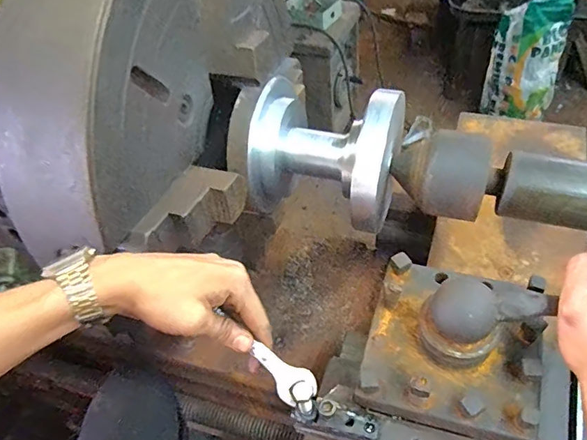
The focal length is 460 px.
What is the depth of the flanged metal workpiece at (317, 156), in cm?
55.7
